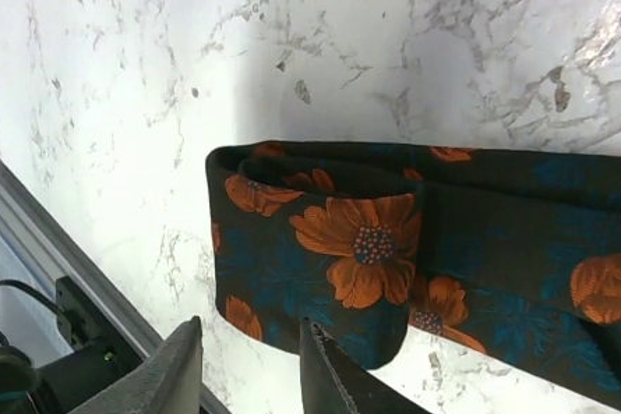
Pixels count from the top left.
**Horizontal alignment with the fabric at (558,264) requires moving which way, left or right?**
From what I can see, right.

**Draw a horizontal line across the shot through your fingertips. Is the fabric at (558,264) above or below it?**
In the shot, the fabric at (558,264) is above the fingertips.

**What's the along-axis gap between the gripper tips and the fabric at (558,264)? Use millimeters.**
23 mm forward.

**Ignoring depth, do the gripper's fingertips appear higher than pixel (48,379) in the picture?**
Yes.

